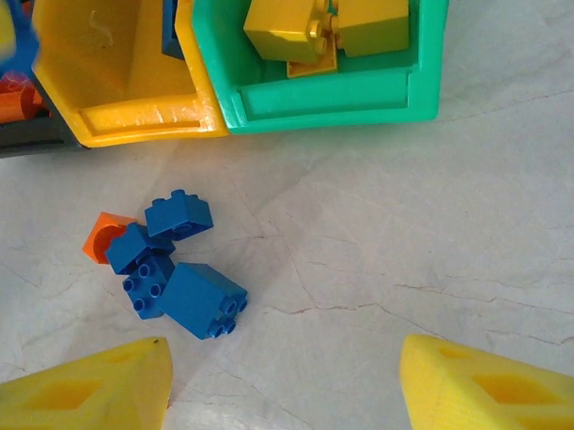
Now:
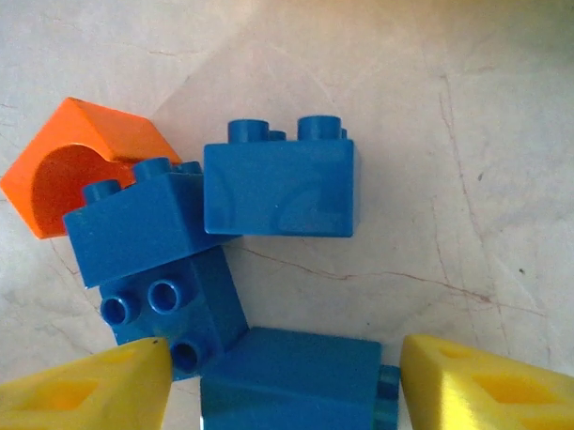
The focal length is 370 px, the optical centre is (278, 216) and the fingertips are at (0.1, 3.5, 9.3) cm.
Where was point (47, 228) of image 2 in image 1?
[99, 259]
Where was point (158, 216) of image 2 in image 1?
[134, 237]
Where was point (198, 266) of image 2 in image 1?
[160, 266]
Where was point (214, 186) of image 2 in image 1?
[149, 219]
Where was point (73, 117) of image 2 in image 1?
[104, 217]
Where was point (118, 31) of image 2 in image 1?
[118, 190]
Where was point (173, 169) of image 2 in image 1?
[140, 225]
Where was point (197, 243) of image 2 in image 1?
[148, 242]
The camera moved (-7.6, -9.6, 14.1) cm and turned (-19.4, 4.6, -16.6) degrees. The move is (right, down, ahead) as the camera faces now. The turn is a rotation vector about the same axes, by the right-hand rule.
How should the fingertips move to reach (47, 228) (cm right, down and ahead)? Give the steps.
Match in image 1: (99, 259)
Lens distortion: small
Corrected for the turn = (99, 259) rotated by (19.4, -4.6, 16.6) degrees = (66, 70)
Shift in y = 70 - 228 = -158 px
Pixels from centre = 70 - 216 = -146 px
Depth = (focal length * move down - pixels from centre * move ahead) / shift = (370 * (-9.6) - (-146) * 14.1) / (-158) = (-3552 - (-2058.6)) / (-158) = -1493.4 / (-158) = 9.5 cm
Right of the camera = (x - centre x) * depth / focal length = (47 - 278) * 9.5 / 370 = -5.9 cm
Down from the camera = (y - centre y) * depth / focal length = (228 - 216) * 9.5 / 370 = 0.3 cm
Offset = (right, down, depth) - fingertips = (-5.9, 0.3, 9.5) - (0.1, 3.5, 9.3) = (-6.0, -3.2, 0.2) cm
Between the fingers? no
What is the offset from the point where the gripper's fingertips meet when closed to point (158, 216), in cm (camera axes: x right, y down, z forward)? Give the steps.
Match in image 1: (134, 237)
Lens distortion: small
Corrected for the turn = (134, 237) rotated by (19.4, -4.6, 16.6) degrees = (108, 57)
Shift in y = 57 - 216 = -159 px
Pixels from centre = 57 - 216 = -159 px
Depth = (focal length * move down - pixels from centre * move ahead) / shift = (370 * (-9.6) - (-159) * 14.1) / (-159) = (-3552 - (-2241.9)) / (-159) = -1310.1 / (-159) = 8.2 cm
Right of the camera = (x - centre x) * depth / focal length = (158 - 278) * 8.2 / 370 = -2.7 cm
Down from the camera = (y - centre y) * depth / focal length = (216 - 216) * 8.2 / 370 = 0.0 cm
Offset = (right, down, depth) - fingertips = (-2.7, 0.0, 8.2) - (0.1, 3.5, 9.3) = (-2.8, -3.5, -1.1) cm
Between the fingers? no
